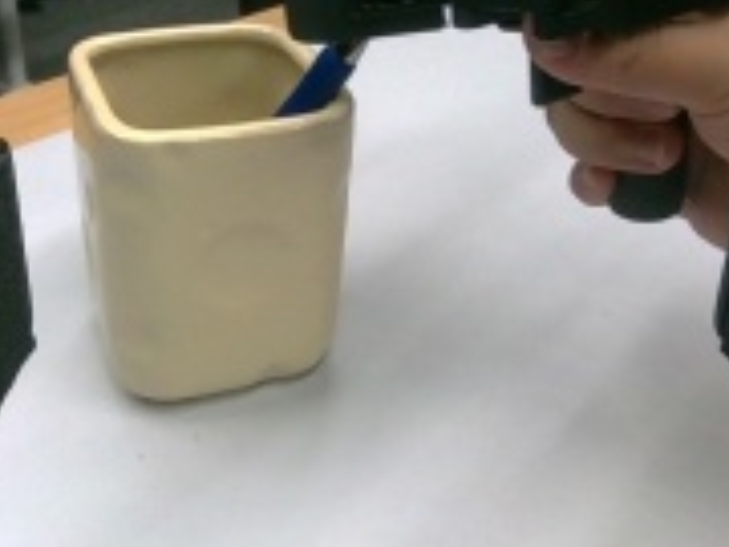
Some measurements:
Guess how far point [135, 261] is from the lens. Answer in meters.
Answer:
I'd estimate 0.265 m.
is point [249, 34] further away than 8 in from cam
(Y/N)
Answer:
Y
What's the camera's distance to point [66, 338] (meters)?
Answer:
0.334 m or so.
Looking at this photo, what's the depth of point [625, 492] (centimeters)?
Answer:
Its depth is about 29.5 cm.
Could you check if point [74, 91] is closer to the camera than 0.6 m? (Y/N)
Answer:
Y
